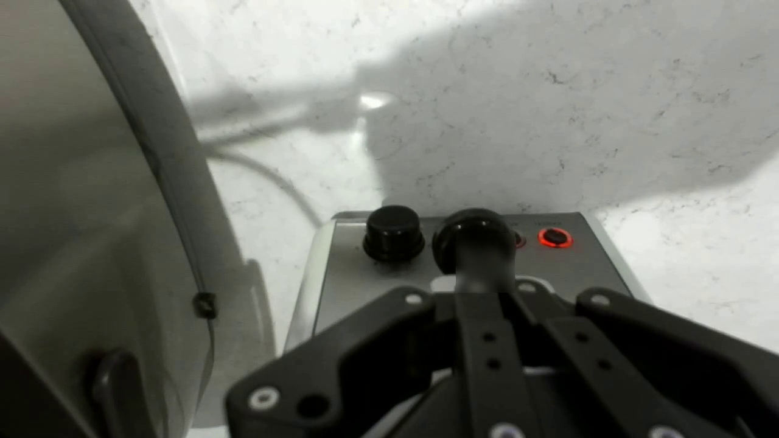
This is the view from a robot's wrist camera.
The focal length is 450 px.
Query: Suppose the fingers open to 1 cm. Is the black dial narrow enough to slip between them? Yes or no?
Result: no
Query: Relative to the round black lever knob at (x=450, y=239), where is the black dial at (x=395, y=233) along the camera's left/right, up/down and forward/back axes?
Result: left: 2.1 cm / up: 0.1 cm / forward: 2.8 cm
